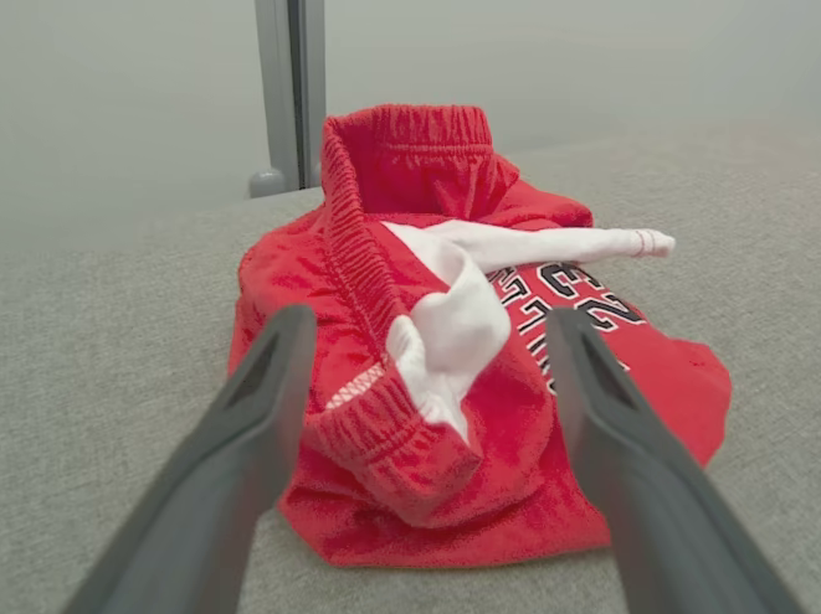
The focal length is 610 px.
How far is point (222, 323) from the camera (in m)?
0.253
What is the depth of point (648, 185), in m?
0.404
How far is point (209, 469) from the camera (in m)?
0.072
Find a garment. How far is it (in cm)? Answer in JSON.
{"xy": [431, 258], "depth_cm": 19.2}
